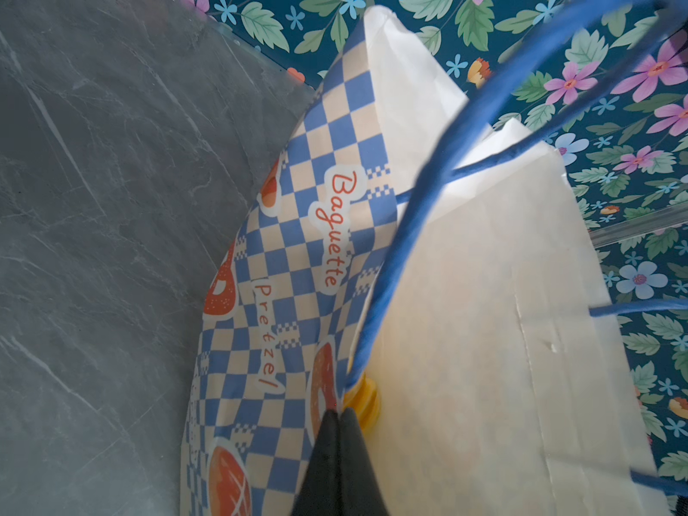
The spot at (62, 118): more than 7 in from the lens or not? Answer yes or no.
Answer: yes
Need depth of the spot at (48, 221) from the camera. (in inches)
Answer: The camera is 9.9 in from the spot at (48, 221).
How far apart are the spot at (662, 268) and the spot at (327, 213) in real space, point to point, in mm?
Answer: Somewhere around 971 mm.
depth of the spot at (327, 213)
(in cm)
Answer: 12.5 cm, roughly.
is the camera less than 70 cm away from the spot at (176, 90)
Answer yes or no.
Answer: yes
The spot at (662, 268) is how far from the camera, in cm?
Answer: Looks like 69.5 cm.
